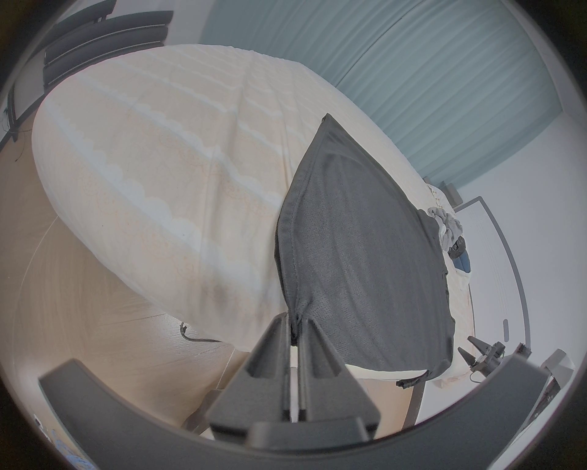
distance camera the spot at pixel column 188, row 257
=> Around 3.8 inches.
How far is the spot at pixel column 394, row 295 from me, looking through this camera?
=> Roughly 7.8 inches.
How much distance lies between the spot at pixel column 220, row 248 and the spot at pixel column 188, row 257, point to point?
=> Estimated: 0.9 inches.
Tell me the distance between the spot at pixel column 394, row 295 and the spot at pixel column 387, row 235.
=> I'd say 3.9 inches.
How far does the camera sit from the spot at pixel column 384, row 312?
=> 6.8 inches or so.
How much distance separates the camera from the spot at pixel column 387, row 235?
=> Maybe 9.6 inches.
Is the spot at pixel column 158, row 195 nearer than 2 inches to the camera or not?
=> no
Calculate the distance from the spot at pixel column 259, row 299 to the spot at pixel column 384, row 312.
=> They're about 6.4 inches apart.
